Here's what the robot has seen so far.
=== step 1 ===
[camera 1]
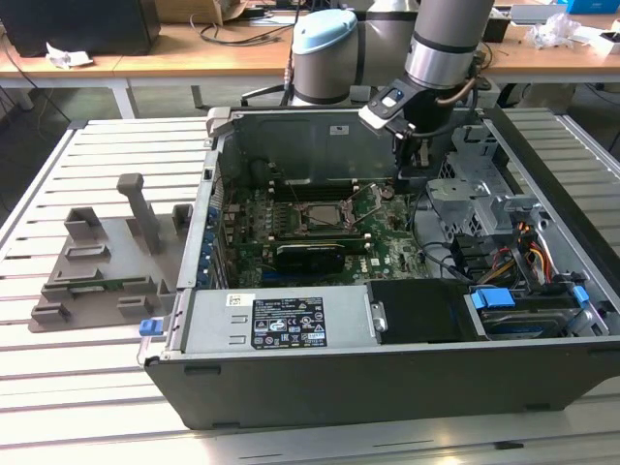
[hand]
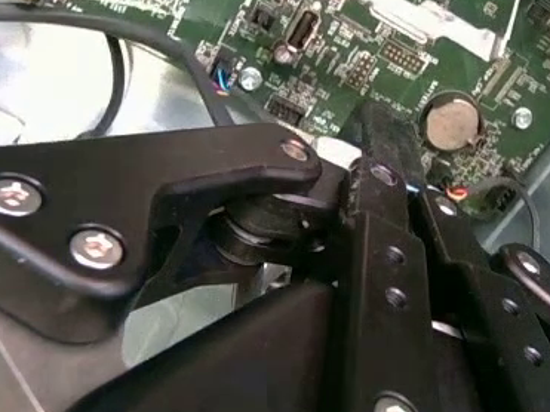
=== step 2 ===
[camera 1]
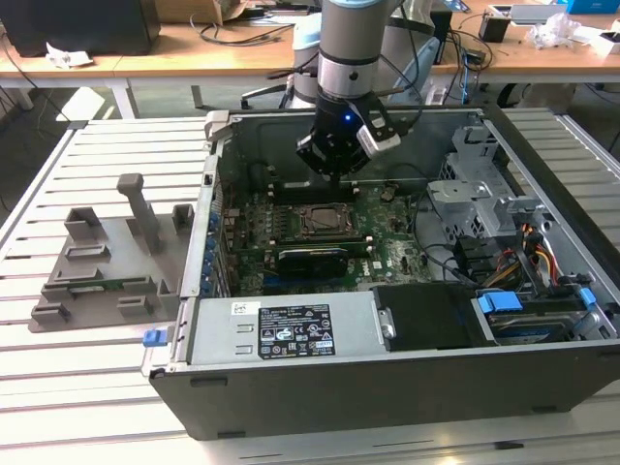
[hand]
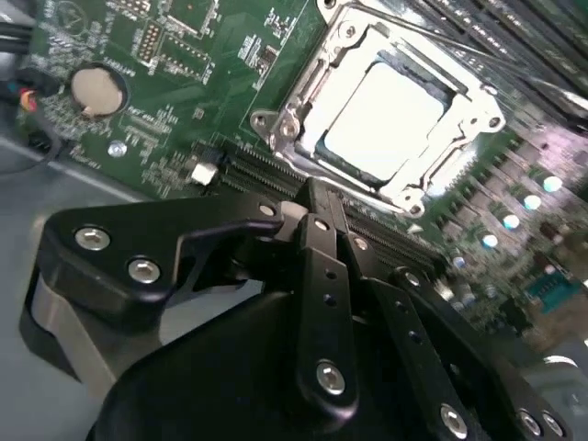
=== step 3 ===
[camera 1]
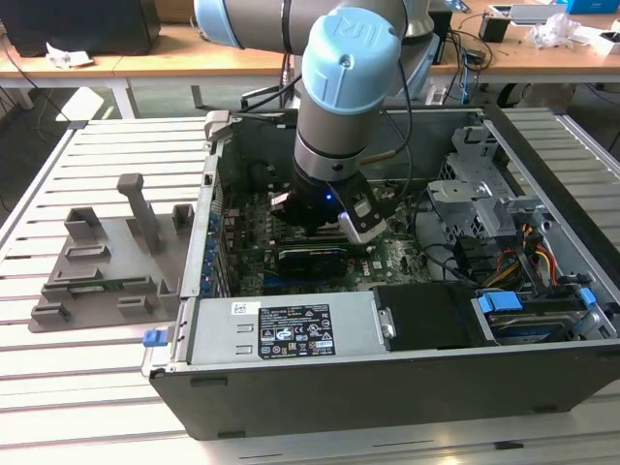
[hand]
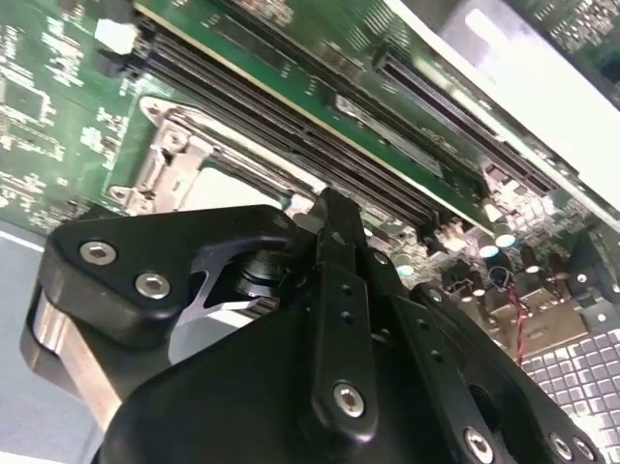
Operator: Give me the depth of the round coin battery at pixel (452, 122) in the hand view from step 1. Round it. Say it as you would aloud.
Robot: Twenty-one centimetres.
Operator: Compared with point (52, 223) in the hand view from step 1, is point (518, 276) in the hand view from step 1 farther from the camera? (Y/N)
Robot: Y.
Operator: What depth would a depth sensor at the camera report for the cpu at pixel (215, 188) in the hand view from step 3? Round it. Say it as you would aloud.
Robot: Seventeen centimetres.
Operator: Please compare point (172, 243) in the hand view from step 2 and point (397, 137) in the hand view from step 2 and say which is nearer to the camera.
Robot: Point (172, 243) in the hand view from step 2.
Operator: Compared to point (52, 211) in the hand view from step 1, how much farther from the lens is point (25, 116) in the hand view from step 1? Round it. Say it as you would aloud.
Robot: Sixteen centimetres.
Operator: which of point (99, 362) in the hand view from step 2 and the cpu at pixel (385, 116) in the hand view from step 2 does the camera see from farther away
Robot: The cpu at pixel (385, 116) in the hand view from step 2.
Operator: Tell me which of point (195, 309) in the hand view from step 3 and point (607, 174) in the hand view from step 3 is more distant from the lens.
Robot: Point (195, 309) in the hand view from step 3.
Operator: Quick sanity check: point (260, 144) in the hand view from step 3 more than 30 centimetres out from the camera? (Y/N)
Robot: N.
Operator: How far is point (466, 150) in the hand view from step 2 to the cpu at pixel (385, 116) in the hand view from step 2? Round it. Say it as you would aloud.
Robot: Five centimetres.
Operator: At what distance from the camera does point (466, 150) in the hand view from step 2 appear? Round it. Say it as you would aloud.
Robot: Eighteen centimetres.
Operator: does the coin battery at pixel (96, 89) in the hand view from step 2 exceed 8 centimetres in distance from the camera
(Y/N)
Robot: Y.
